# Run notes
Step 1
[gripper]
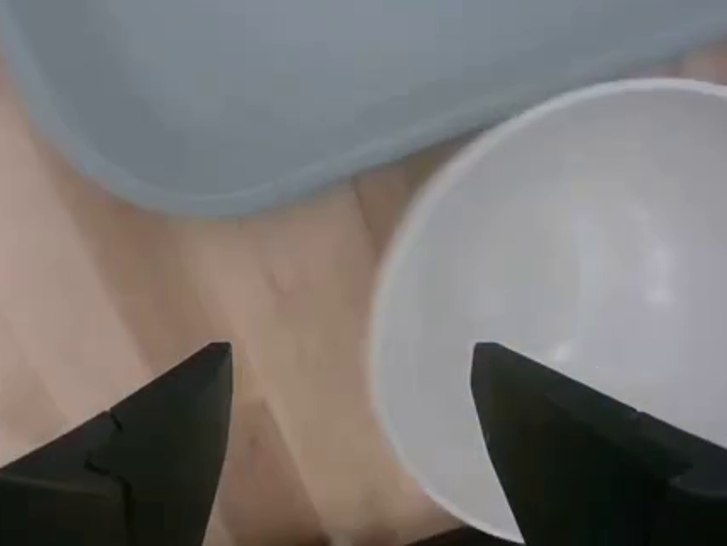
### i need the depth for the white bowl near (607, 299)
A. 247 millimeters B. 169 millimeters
A

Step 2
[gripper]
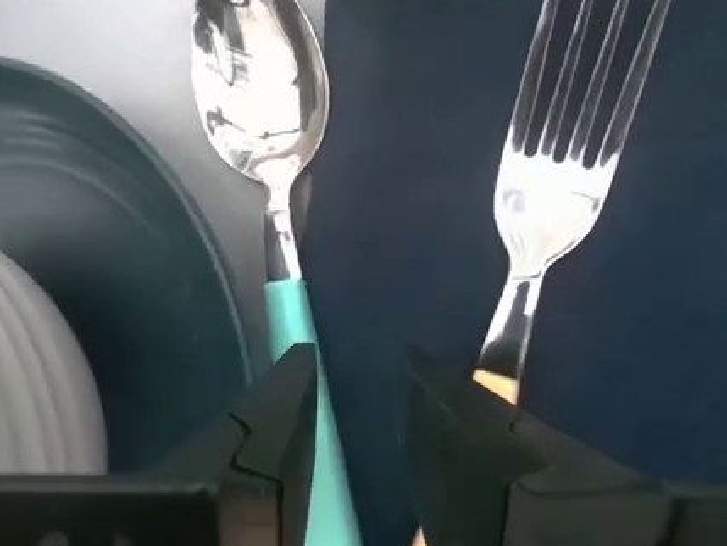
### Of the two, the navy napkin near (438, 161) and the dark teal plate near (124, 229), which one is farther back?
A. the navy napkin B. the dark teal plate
B

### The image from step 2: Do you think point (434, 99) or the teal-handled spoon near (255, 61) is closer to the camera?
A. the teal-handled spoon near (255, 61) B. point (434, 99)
B

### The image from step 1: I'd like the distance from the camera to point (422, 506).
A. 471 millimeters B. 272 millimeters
B

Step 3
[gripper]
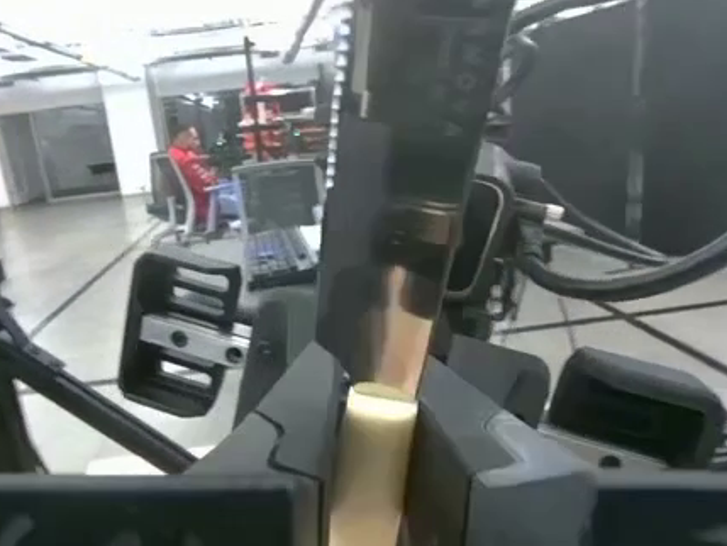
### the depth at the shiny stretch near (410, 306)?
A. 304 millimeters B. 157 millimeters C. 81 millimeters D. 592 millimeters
C

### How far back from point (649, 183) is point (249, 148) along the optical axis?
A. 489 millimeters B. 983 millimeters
B

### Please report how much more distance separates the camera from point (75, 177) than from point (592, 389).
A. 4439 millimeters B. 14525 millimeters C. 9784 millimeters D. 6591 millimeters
A

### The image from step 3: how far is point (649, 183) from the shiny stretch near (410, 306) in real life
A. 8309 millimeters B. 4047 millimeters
B

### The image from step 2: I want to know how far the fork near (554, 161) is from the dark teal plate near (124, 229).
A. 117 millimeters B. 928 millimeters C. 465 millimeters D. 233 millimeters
A

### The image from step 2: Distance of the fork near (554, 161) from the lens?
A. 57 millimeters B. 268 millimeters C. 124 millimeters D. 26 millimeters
C

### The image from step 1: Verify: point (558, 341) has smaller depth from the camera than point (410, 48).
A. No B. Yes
A

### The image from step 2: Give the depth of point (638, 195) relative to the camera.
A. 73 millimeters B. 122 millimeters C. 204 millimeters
B

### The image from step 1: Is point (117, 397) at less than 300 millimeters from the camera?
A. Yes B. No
A

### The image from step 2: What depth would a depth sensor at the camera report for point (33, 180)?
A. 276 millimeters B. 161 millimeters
B

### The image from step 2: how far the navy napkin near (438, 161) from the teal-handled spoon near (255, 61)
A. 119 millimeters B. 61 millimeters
B

